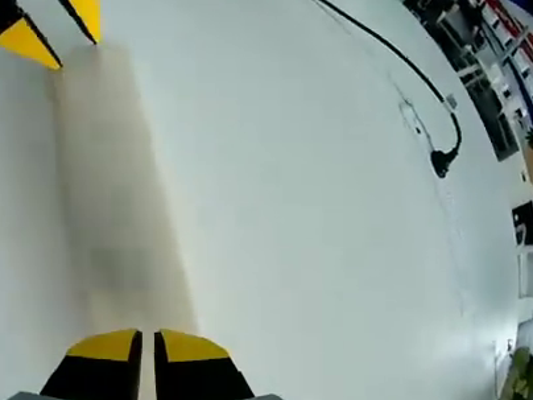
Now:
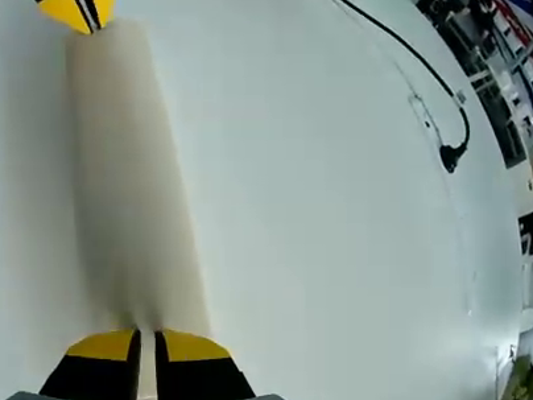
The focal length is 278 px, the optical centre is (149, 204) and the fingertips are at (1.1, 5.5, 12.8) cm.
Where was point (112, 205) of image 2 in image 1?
[99, 220]
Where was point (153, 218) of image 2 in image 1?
[139, 231]
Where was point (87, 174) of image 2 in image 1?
[74, 192]
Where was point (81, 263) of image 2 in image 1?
[72, 273]
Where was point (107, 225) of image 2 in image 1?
[95, 239]
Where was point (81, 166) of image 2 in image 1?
[68, 185]
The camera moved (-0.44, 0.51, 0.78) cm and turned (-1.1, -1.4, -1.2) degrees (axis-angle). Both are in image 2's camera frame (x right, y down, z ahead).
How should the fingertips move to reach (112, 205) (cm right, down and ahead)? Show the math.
Match in image 1: (99, 220)
Lens distortion: small
With the camera's turn undone = (99, 220) rotated by (1.1, 1.4, 1.2) degrees = (106, 214)
Disparity in y = 214 − 205 = 9 px, too small to triangulate
Depth by eye ≈ 13.6 cm
Right of the camera = (x − centre x) × depth / focal length = (112 − 149) × 13.6 / 278 = -1.8 cm
Down from the camera = (y − centre y) × depth / focal length = (205 − 204) × 13.6 / 278 = 0.0 cm
Offset = (right, down, depth) − fingertips = (-1.8, 0.0, 13.6) − (1.1, 5.5, 12.8) = (-2.9, -5.5, 0.8) cm
Between the fingers? no
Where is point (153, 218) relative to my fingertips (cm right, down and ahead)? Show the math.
Match in image 1: (139, 231)
Lens distortion: small
With the camera's turn undone = (139, 231) rotated by (1.1, 1.4, 1.2) degrees = (145, 225)
Disparity in x = 145 − 153 = -8 px, too small to triangulate
Depth by eye ≈ 13.4 cm
Right of the camera = (x − centre x) × depth / focal length = (153 − 149) × 13.4 / 278 = 0.2 cm
Down from the camera = (y − centre y) × depth / focal length = (218 − 204) × 13.4 / 278 = 0.7 cm
Offset = (right, down, depth) − fingertips = (0.2, 0.7, 13.4) − (1.1, 5.5, 12.8) = (-0.9, -4.8, 0.6) cm
Between the fingers? no
